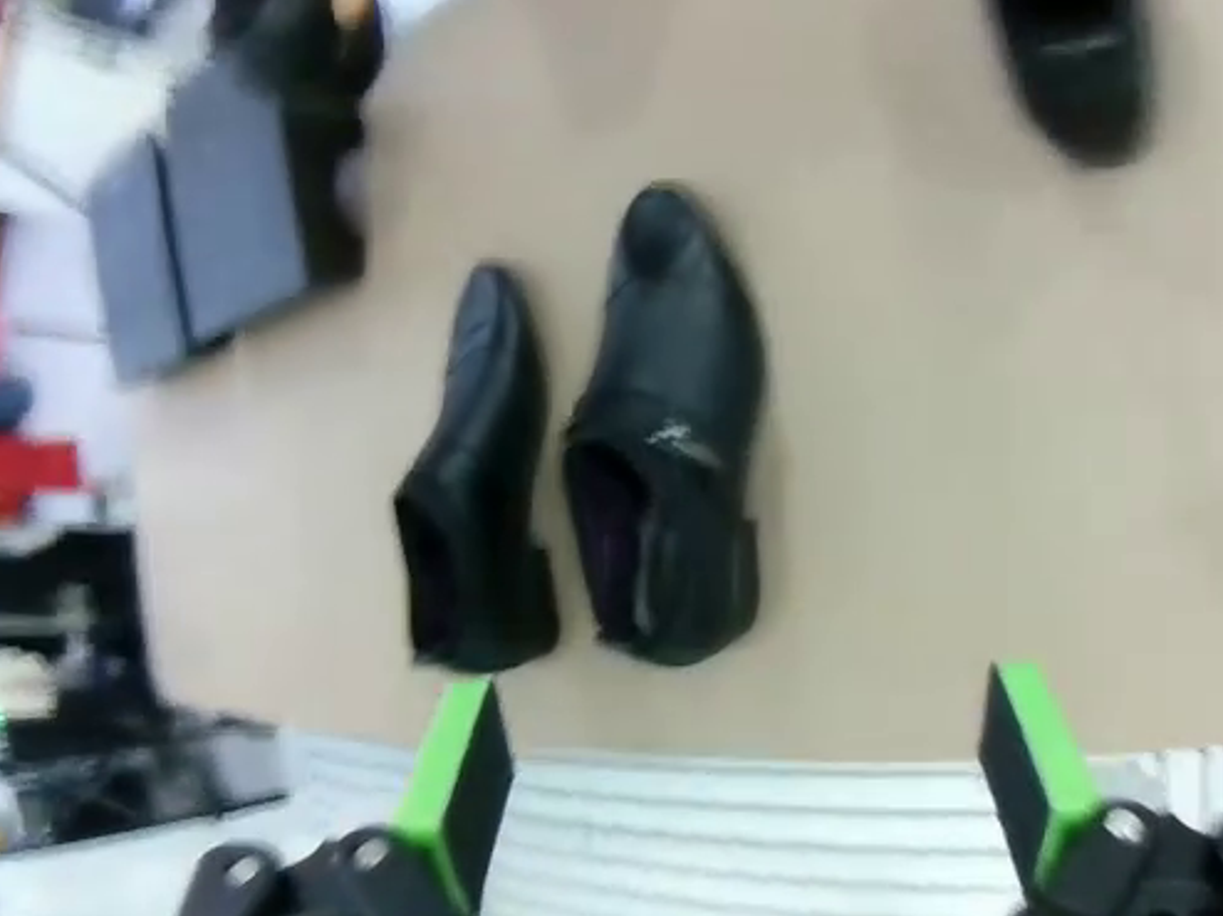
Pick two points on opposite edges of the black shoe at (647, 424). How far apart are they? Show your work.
Real span ≈ 10.0 cm
Endpoints: (573, 423), (754, 427)
Span in pixels = √((754 − 573)² + (427 − 423)²) = 181 px
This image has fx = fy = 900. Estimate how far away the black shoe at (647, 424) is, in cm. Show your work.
Distance = focal length × real span ÷ span in pixels = 900 × 10.0 ÷ 181 = 49.7 cm
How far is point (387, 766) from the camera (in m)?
0.900
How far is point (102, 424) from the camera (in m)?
2.961
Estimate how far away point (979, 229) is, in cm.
44.5
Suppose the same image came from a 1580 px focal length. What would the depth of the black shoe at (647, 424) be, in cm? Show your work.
Distance = focal length × real span ÷ span in pixels = 1580 × 10.0 ÷ 181 = 87.3 cm
